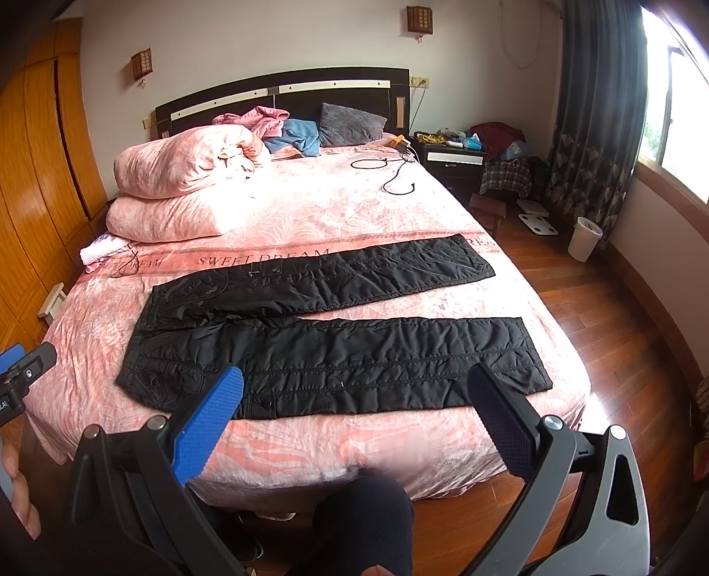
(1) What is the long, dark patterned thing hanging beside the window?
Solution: It is a curtain.
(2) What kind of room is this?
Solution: It is a bedroom with a wooden floor.
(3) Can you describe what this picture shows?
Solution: A pair of black padded trousers lies spread out on a bed with pink bedding, with gripper jaws reaching in from the bottom of the view.
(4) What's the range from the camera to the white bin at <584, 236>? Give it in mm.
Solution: 1389
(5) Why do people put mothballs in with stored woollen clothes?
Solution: They keep away moths whose larvae eat holes in wool.
